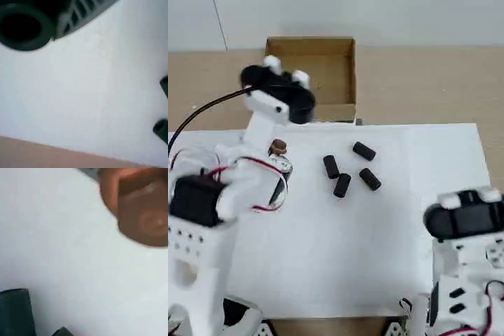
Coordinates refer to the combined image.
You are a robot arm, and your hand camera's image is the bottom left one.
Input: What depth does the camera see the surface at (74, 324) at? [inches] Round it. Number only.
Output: 11
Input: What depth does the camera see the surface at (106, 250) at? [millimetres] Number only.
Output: 279
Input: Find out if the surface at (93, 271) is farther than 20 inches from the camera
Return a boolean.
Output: False
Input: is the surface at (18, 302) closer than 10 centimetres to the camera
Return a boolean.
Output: False
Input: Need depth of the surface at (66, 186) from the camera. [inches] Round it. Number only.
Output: 11
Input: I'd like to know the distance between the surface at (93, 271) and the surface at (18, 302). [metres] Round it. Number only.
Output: 0.08
